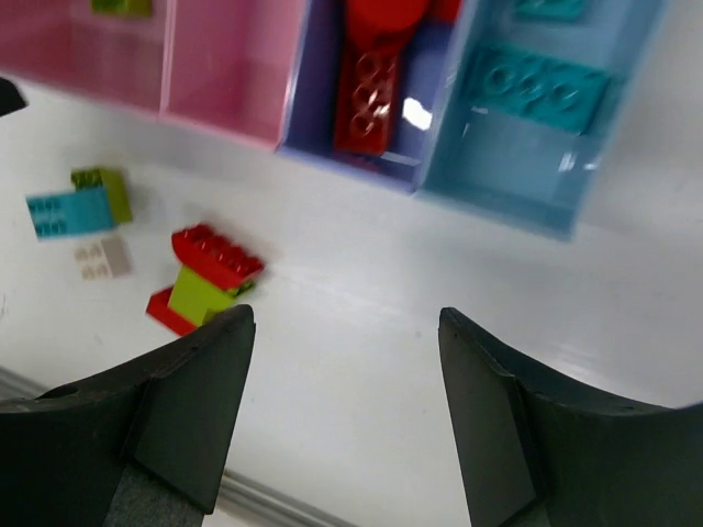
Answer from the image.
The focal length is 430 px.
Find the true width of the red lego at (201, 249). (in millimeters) It's about 36 millimeters across.
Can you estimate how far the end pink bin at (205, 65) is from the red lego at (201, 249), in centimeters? The distance is about 12.2 centimeters.
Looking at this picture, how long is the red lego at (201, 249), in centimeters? close to 6.4 centimeters
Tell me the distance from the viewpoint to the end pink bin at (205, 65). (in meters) Maybe 0.255 meters.
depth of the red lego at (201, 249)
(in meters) It's 0.306 meters away.
